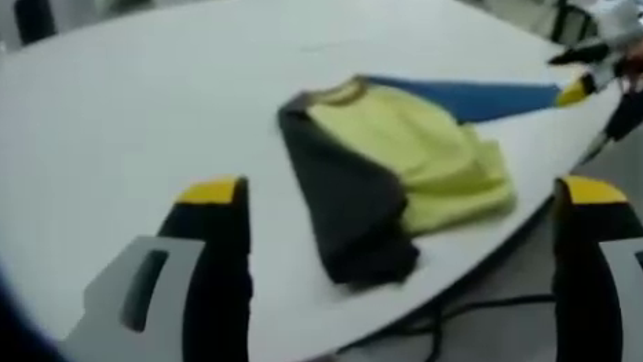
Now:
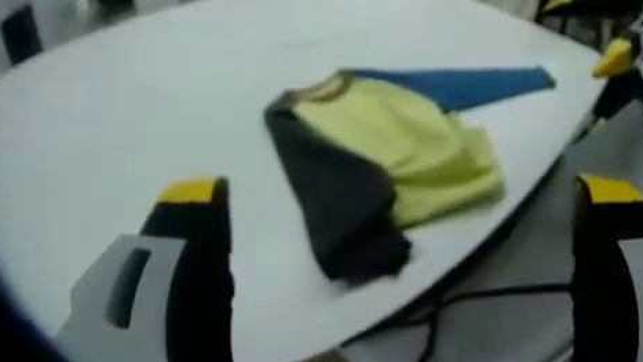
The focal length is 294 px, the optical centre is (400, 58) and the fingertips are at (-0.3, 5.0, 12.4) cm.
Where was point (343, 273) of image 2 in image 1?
[350, 277]
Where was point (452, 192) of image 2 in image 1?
[463, 202]
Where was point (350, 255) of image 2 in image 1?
[360, 258]
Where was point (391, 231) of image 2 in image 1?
[400, 238]
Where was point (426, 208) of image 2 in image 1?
[436, 217]
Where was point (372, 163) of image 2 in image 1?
[384, 169]
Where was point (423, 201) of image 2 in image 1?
[433, 210]
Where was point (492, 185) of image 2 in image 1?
[503, 197]
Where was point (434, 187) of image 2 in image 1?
[445, 197]
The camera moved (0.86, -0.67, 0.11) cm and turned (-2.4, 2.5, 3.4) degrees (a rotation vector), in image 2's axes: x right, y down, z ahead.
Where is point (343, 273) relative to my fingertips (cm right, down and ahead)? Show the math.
Same point in image 1: (350, 277)
Lens distortion: too large to triangulate
Estimated depth ≈ 22.4 cm
Right of the camera ≈ -5.4 cm
Down from the camera ≈ 20.8 cm
Offset = (right, down, depth) − fingertips = (-5.4, 20.8, 22.4) − (-0.3, 5.0, 12.4) = (-5.1, 15.8, 10.0) cm
Is that point where the fingertips would close? no
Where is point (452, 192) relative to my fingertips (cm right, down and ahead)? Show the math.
Same point in image 1: (463, 202)
Lens distortion: too large to triangulate
Estimated depth ≈ 33.2 cm
Right of the camera ≈ 6.5 cm
Down from the camera ≈ 16.6 cm
Offset = (right, down, depth) − fingertips = (6.5, 16.6, 33.2) − (-0.3, 5.0, 12.4) = (6.8, 11.6, 20.8) cm
Is that point where the fingertips would close? no
